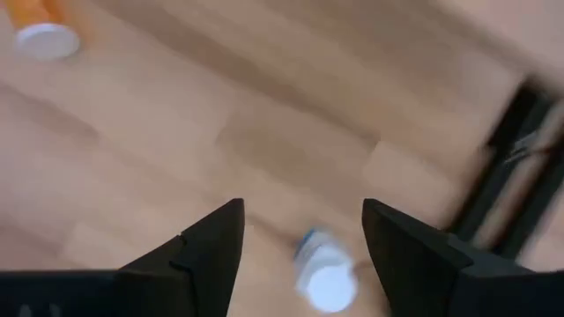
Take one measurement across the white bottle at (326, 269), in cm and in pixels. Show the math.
Real size ≈ 5.3 cm
Edge pixels: (302, 295), (346, 250)
Size in pixels = √((346 - 302)² + (295 - 250)²) = 63 px
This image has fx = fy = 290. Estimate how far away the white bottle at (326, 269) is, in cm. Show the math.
Depth = focal length × real size / size in pixels = 290 × 5.3 / 63 = 24.4 cm
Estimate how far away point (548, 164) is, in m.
0.304
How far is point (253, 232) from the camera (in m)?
0.306
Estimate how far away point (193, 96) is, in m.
0.294
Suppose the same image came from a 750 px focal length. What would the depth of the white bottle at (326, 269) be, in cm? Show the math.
Depth = focal length × real size / size in pixels = 750 × 5.3 / 63 = 63.1 cm
